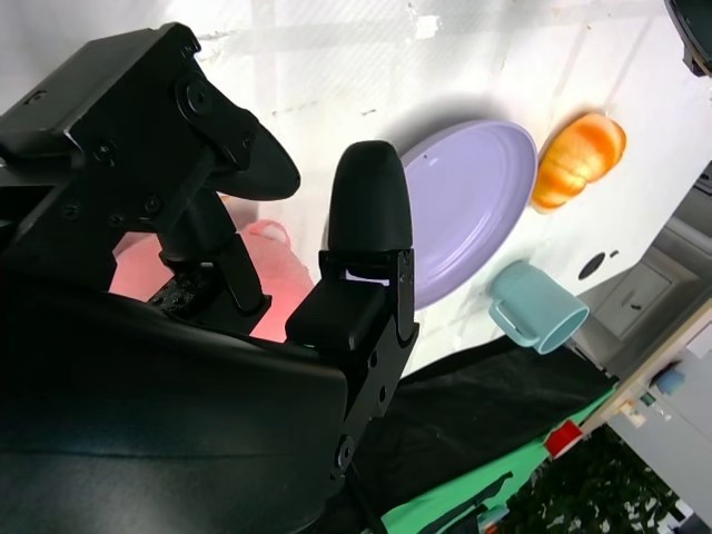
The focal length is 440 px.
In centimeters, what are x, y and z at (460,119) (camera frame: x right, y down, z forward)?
(7.9, -11.8, 34.2)

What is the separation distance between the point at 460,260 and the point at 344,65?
252mm

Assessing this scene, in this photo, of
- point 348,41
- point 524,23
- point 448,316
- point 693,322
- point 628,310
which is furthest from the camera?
point 628,310

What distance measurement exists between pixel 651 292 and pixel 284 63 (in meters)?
1.921

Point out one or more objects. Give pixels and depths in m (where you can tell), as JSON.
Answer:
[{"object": "plate", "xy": [478, 189], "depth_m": 0.406}, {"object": "doll", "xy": [273, 279]}]

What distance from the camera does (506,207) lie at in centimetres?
42.9

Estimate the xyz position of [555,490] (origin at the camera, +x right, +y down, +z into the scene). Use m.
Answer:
(1.913, 2.141, 4.229)

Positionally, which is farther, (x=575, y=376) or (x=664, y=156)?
(x=575, y=376)

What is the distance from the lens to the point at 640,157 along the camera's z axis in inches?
21.34

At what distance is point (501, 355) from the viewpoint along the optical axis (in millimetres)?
1077

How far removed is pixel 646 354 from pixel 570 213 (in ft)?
5.276

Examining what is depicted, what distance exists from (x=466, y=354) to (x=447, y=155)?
781mm

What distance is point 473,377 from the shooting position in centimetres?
101.2

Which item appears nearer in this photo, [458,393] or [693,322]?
[458,393]

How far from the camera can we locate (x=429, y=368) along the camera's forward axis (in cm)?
100.2

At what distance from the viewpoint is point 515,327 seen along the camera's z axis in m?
0.532

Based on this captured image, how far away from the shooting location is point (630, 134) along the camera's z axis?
0.489 meters

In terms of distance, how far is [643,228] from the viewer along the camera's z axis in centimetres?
72.2
